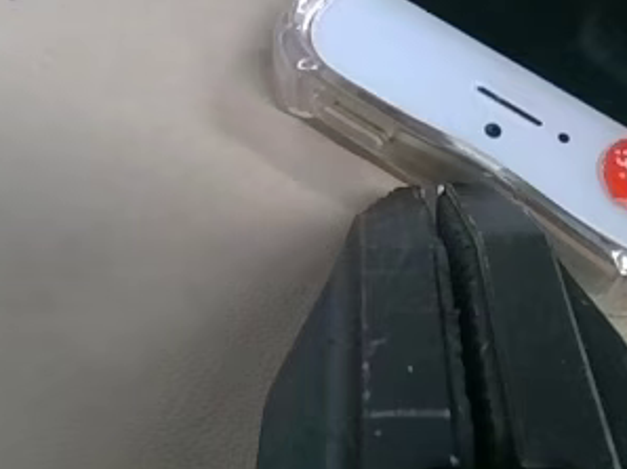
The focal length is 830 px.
Could you estimate how far the point at (518, 364) is from the camera? Tell me briefly.
Answer: Maybe 6.3 centimetres.
Q: distance between the point at (148, 402) and the point at (518, 364)? Tell me briefly.
Answer: It's about 4.6 centimetres.
In the actual world, the point at (209, 41) is how far from the point at (600, 173)? Tell me briefly.
Answer: It comes to 5.5 centimetres.
Depth ordering question: the point at (209, 41) in front of the point at (148, 402) relative to the camera? True or false?
Answer: false
How far does the point at (3, 421) lie from the point of view of this shot? Tell me briefly.
Answer: About 9.1 centimetres.
When you look at this picture and think about how far things are from the camera, which would you say is nearer, the point at (600, 173) or the point at (272, 417)? Tell me briefly.
Answer: Looks like the point at (272, 417).
How far does the point at (611, 333) sit from the point at (3, 421)? Tell me briefly.
Answer: The distance is about 6.3 centimetres.
